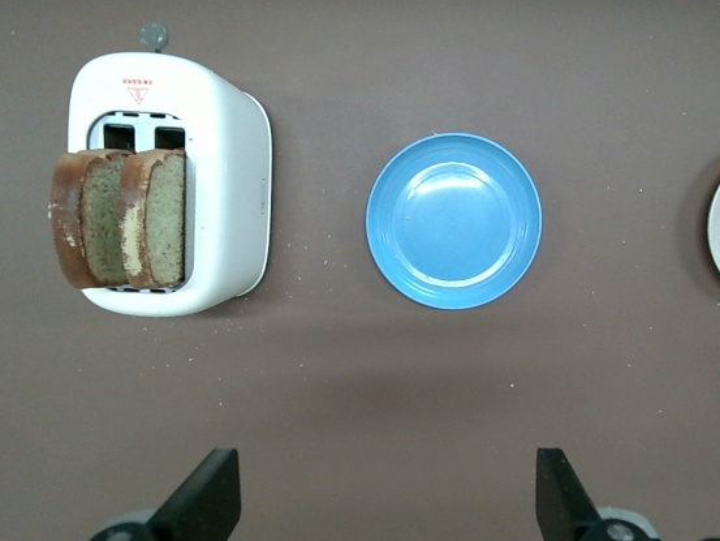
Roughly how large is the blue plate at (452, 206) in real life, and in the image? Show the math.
True size ≈ 19.7 cm
Edges: (453, 133), (453, 308)
Size in pixels = 308 − 133 = 175 px
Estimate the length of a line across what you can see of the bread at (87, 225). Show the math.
True size ≈ 10.0 cm
Edges: (86, 287), (90, 150)
Size in pixels = √((90 − 86)² + (287 − 150)²) = 137 px
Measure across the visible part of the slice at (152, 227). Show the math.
True size ≈ 10.1 cm
Edges: (152, 150), (152, 287)
Size in pixels = 287 − 150 = 137 px
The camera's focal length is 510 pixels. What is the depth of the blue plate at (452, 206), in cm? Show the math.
Distance = focal length × true size / size in pixels = 510 × 19.7 / 175 = 57.4 cm
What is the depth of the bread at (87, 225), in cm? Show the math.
Distance = focal length × true size / size in pixels = 510 × 10.0 / 137 = 37.2 cm
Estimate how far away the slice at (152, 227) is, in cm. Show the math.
Distance = focal length × true size / size in pixels = 510 × 10.1 / 137 = 37.6 cm
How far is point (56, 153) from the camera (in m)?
0.564
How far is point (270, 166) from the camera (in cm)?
55.6
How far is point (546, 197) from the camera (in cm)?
59.4
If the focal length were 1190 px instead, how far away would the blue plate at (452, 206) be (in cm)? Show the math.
Distance = focal length × true size / size in pixels = 1190 × 19.7 / 175 = 134.0 cm
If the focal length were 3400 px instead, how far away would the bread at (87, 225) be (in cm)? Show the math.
Distance = focal length × true size / size in pixels = 3400 × 10.0 / 137 = 248.2 cm
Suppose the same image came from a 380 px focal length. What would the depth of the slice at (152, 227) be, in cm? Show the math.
Distance = focal length × true size / size in pixels = 380 × 10.1 / 137 = 28.0 cm
